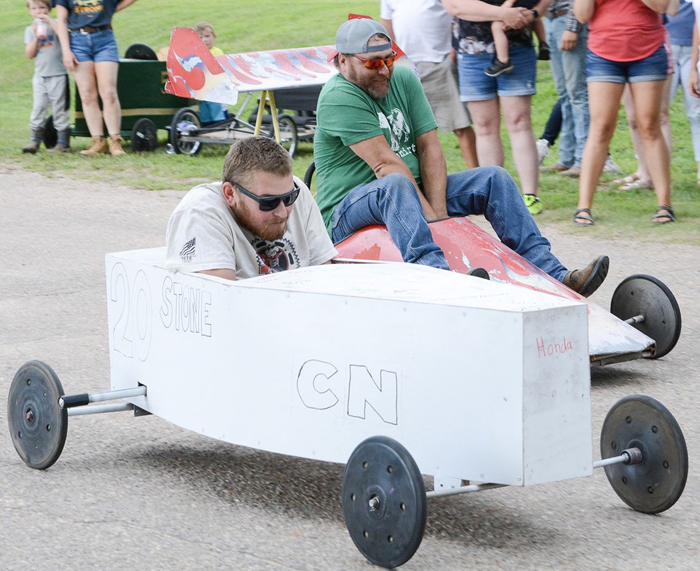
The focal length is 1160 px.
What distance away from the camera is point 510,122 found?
757 centimetres

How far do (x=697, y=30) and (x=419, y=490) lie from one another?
5.60 meters

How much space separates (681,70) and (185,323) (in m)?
6.01

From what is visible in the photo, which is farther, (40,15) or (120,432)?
(40,15)

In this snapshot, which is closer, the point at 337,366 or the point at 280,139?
the point at 337,366

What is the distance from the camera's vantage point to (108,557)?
2.99 meters

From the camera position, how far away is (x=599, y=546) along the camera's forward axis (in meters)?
3.03

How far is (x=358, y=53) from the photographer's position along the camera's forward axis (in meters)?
5.14

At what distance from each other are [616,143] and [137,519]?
9031 mm

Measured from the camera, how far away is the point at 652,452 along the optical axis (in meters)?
3.12

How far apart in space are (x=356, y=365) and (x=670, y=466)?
2.89ft

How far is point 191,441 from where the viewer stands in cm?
404

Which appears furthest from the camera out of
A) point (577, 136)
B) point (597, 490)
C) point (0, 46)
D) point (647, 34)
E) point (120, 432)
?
point (0, 46)

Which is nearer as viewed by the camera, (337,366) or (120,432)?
(337,366)

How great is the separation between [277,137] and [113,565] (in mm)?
7661

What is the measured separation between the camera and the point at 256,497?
344 centimetres

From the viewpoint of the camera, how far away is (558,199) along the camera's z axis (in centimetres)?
848

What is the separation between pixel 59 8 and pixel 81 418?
7.34m

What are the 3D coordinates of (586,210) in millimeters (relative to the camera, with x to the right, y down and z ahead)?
(1562, -496, 7633)

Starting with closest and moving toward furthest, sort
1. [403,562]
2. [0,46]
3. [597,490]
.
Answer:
[403,562], [597,490], [0,46]

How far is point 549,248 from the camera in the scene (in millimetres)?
5148

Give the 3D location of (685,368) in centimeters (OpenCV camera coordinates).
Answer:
(139, 34, 481)

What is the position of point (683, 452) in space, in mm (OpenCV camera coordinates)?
(877, 440, 3045)
